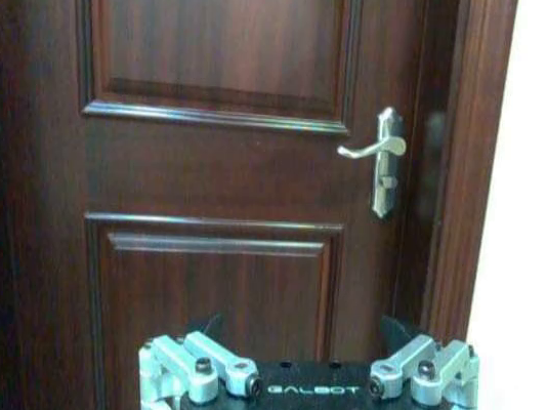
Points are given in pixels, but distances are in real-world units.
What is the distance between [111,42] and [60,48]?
7.8 centimetres

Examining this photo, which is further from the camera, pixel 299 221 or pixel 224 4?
pixel 299 221

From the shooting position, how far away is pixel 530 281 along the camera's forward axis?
581 millimetres

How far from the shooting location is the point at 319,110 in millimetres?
602

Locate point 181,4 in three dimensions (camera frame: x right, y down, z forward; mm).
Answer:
(-149, -245, 556)

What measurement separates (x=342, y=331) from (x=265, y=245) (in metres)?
0.212

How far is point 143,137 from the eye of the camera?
1.918ft

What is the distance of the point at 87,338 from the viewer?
2.089ft

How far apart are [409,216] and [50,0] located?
2.168 ft

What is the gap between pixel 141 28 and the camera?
1.827 feet

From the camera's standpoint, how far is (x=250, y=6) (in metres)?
0.565

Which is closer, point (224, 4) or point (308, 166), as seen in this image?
point (224, 4)

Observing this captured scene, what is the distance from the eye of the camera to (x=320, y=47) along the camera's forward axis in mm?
586

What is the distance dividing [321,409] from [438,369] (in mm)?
53

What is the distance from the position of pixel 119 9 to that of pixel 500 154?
64.9 centimetres

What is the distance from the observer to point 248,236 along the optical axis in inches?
24.76

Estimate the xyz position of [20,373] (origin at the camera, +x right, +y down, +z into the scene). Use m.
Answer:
(-0.464, 0.233, 0.627)

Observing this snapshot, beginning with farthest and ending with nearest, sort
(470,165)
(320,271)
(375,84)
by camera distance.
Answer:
(320,271) > (375,84) > (470,165)

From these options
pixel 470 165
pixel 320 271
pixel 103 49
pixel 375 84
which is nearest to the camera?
pixel 470 165

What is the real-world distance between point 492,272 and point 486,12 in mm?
322

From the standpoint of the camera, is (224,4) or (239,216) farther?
(239,216)

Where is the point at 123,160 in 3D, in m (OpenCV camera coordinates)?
(-0.258, -0.057, 0.588)

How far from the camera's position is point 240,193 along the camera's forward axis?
0.614 meters
